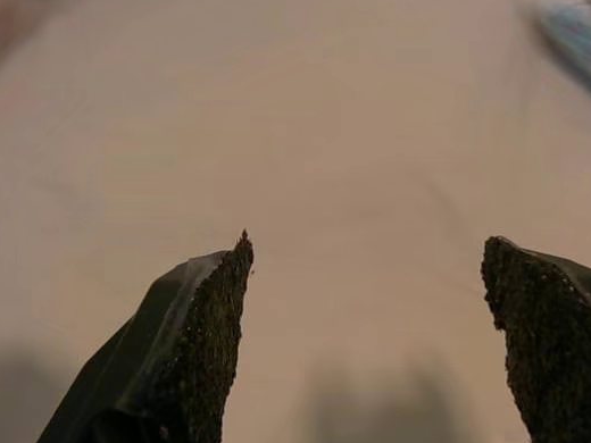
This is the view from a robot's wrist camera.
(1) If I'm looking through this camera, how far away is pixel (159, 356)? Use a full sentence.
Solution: Along the camera's viewing axis, pixel (159, 356) is 2.6 inches out.
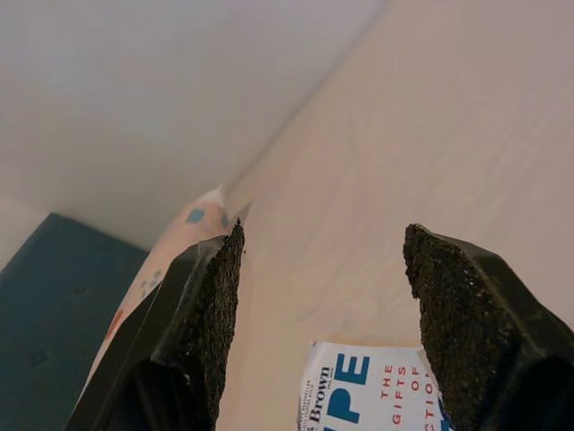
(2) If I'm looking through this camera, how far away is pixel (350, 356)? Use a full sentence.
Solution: Along the camera's viewing axis, pixel (350, 356) is 14.2 inches out.
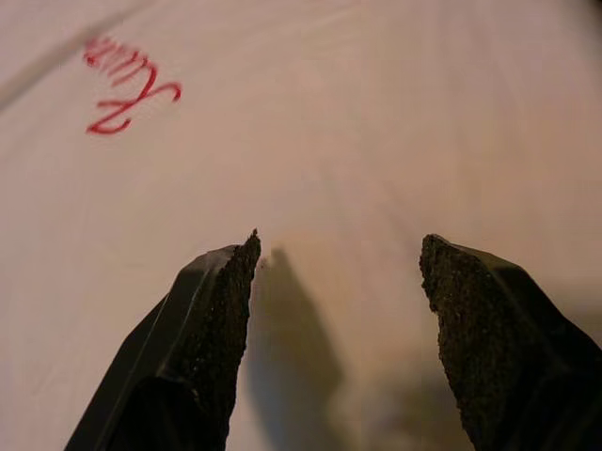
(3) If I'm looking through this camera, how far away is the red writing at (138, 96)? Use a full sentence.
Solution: Along the camera's viewing axis, the red writing at (138, 96) is 8.2 inches out.
